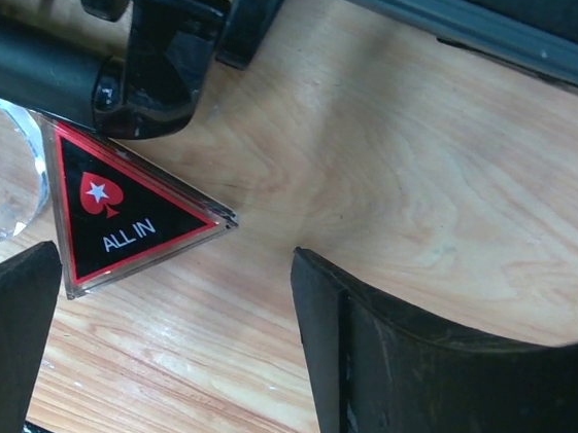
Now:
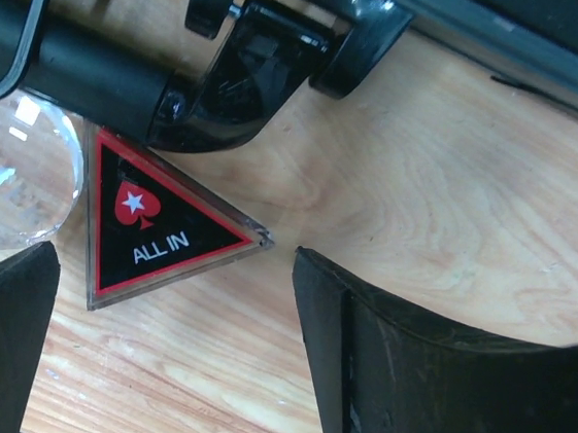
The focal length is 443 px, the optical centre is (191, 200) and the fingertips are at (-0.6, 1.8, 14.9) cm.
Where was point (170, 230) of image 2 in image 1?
[136, 217]
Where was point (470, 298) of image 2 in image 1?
[455, 275]
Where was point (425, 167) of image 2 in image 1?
[387, 139]
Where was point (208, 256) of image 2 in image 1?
[176, 241]
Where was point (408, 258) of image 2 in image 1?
[382, 235]
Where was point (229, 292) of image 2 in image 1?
[204, 277]
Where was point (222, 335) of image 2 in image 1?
[204, 321]
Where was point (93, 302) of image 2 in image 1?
[73, 291]
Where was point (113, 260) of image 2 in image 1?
[86, 249]
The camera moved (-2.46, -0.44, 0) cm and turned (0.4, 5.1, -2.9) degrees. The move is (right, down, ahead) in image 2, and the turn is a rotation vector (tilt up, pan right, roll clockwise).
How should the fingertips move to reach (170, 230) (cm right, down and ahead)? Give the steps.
Match in image 1: (136, 217)
Lens distortion: small
Without the rotation = (136, 217) rotated by (-0.4, -5.1, 2.9) degrees = (95, 217)
Disparity in x = 95 - 170 = -75 px
Pixels from centre = 95 - 191 = -96 px
Depth = (focal length * move right - pixels from centre * move ahead) / disparity = (443 * (-2.46) - (-96) * 0) / (-75) = (-1089.78 - 0) / (-75) = -1089.78 / (-75) = 14.5 cm
Right of the camera = (x - centre x) * depth / focal length = (170 - 191) * 14.5 / 443 = -0.7 cm
Down from the camera = (y - centre y) * depth / focal length = (230 - 200) * 14.5 / 443 = 1.0 cm
Offset = (right, down, depth) - fingertips = (-0.7, 1.0, 14.5) - (-0.6, 1.8, 14.9) = (-0.1, -0.8, -0.4) cm
Between the fingers? yes
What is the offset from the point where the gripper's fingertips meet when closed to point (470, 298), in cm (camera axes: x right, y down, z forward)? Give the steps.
Match in image 1: (455, 275)
Lens distortion: small
Without the rotation = (455, 275) rotated by (-0.4, -5.1, 2.9) degrees = (400, 286)
Disparity in x = 400 - 470 = -70 px
Pixels from centre = 400 - 191 = 209 px
Depth = (focal length * move right - pixels from centre * move ahead) / disparity = (443 * (-2.46) - 209 * 0) / (-70) = (-1089.78 - 0) / (-70) = -1089.78 / (-70) = 15.6 cm
Right of the camera = (x - centre x) * depth / focal length = (470 - 191) * 15.6 / 443 = 9.8 cm
Down from the camera = (y - centre y) * depth / focal length = (298 - 200) * 15.6 / 443 = 3.5 cm
Offset = (right, down, depth) - fingertips = (9.8, 3.5, 15.6) - (-0.6, 1.8, 14.9) = (10.4, 1.7, 0.7) cm
Between the fingers? no
